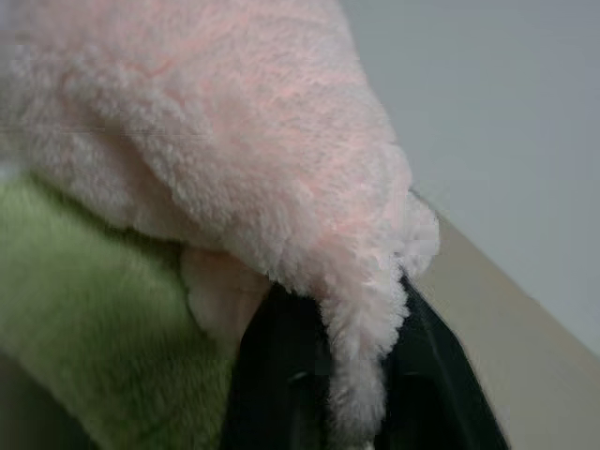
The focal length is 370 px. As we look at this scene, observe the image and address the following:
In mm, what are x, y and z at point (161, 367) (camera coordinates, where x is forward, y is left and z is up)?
(90, 34, -35)

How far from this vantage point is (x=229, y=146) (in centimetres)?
6.4

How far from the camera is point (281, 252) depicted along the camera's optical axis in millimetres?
64

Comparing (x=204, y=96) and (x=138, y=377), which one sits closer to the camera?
(x=204, y=96)

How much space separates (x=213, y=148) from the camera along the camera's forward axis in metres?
0.063

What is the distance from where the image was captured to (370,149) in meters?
0.077

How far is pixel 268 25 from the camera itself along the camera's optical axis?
3.01 inches

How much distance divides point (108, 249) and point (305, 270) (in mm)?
61

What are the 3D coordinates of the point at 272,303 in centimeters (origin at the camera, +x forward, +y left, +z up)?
(6.5, 0.5, -1.4)

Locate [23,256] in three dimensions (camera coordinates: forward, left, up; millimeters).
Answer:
(92, 70, -8)

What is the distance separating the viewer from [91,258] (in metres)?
0.096

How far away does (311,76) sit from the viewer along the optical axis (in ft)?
0.248

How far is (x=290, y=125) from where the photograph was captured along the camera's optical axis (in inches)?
2.70

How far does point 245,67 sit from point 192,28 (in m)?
0.012

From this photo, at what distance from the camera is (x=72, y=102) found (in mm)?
68

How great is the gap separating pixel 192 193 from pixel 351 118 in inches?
1.42

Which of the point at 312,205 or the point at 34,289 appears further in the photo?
the point at 34,289

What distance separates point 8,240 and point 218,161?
68mm

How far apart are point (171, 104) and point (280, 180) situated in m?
0.023

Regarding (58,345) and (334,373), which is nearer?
(334,373)
